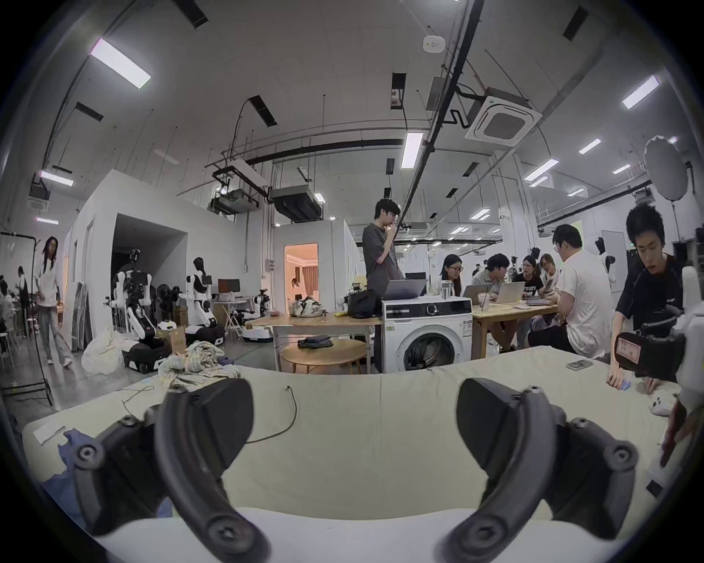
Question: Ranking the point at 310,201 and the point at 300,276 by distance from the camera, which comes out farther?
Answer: The point at 300,276

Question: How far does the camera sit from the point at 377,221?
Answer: 1.94 m

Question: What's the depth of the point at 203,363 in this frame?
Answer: 0.68 m

